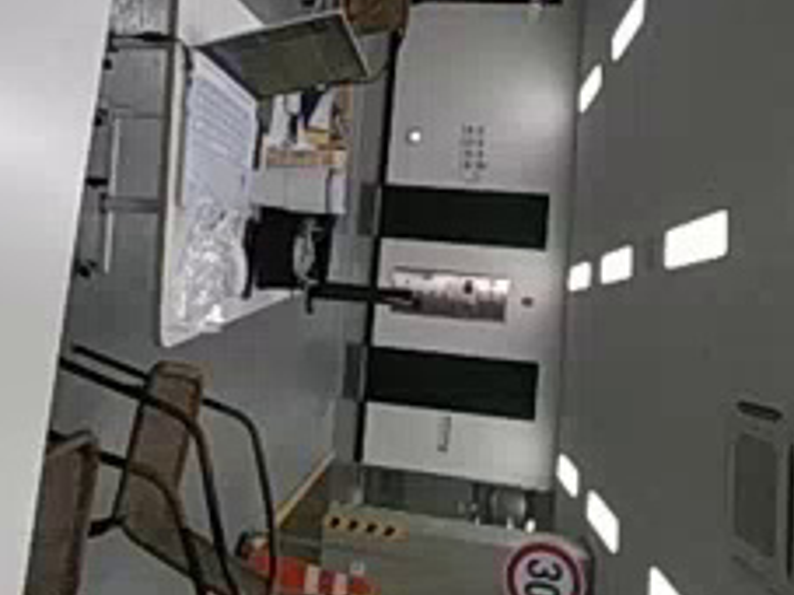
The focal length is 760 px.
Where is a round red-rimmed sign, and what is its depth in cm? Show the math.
Position in the image: (543, 572)
Edges: (505, 584), (585, 584)
Apparent size = 585 - 505 = 80 px
True size ≈ 45.6 cm
Depth = focal length · true size / apparent size = 760 · 45.6 / 80 = 433.2 cm
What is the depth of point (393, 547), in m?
7.667
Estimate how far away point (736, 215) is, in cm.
442.8
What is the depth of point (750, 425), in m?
3.866
